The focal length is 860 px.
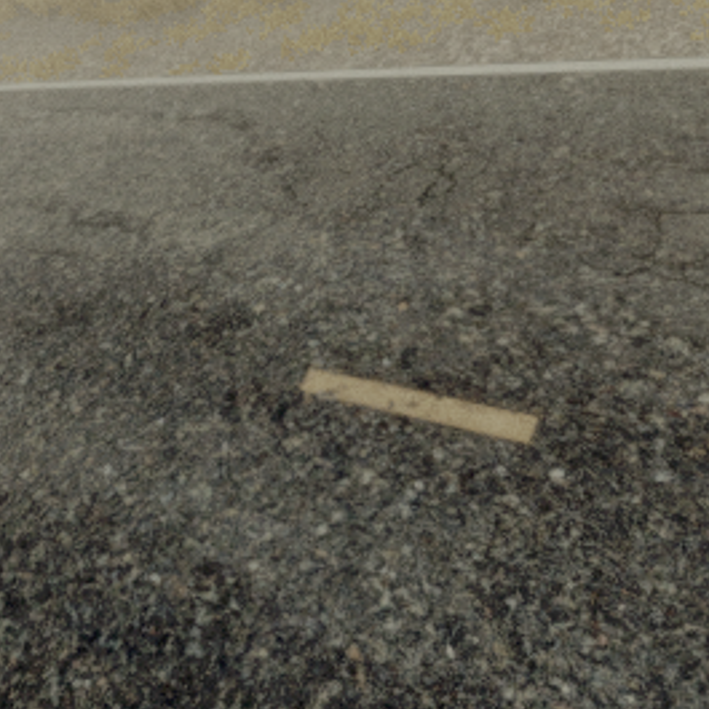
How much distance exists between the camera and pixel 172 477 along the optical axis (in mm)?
5566

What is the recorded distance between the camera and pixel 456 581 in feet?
15.1

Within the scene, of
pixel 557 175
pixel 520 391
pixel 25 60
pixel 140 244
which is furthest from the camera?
pixel 25 60

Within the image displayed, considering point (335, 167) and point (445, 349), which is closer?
point (445, 349)

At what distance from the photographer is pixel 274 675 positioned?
182 inches

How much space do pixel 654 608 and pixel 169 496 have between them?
9.02 feet

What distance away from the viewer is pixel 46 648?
16.8ft

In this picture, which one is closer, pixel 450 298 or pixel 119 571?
pixel 119 571

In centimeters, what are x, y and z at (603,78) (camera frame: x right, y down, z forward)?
(202, -229, 693)

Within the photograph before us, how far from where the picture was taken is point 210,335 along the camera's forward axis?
6270 mm

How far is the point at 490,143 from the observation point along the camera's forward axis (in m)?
6.77

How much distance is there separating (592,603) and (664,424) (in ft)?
3.34

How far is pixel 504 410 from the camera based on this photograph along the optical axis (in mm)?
5121

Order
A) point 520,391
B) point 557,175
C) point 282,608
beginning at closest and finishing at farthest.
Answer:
point 282,608 → point 520,391 → point 557,175

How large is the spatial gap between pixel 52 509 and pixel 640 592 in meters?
3.53

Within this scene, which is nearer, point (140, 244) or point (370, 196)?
point (370, 196)

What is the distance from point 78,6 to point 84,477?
28.9 ft

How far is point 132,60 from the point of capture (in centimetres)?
1052

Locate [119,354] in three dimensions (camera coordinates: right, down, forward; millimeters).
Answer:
(-1793, -36, 6449)

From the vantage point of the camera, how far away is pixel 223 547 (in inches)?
203

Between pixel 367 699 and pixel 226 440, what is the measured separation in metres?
1.81

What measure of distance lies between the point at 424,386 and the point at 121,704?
236 centimetres

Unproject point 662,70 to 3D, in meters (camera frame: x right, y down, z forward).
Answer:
(2.44, -2.30, 6.78)
